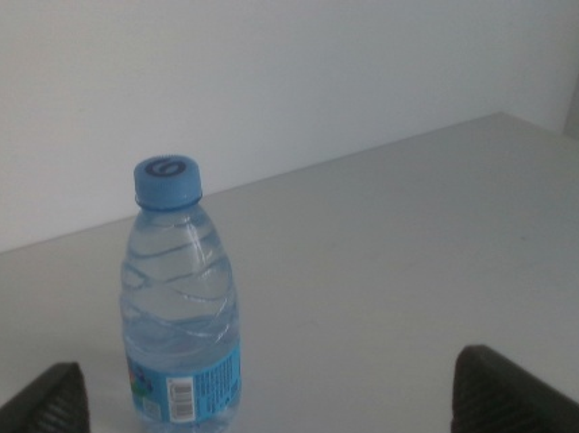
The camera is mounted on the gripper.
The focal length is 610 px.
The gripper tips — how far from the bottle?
Around 8.1 in.

